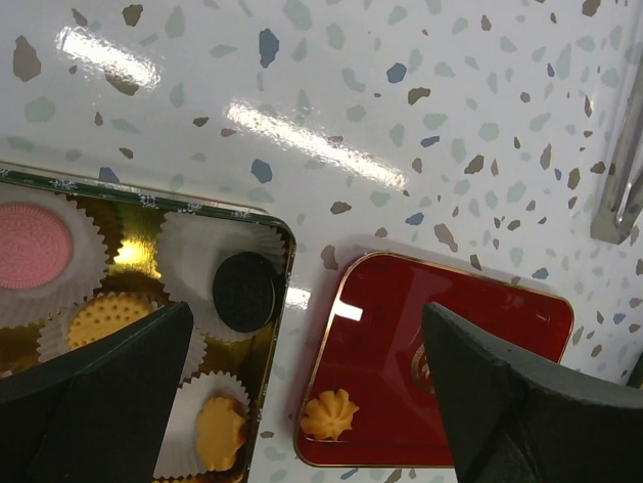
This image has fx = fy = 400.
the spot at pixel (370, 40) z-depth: 0.259 meters
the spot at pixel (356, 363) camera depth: 0.304 meters
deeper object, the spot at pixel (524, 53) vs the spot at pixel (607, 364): the spot at pixel (607, 364)
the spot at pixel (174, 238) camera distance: 0.218 meters
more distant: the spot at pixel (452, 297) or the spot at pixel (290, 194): the spot at pixel (452, 297)
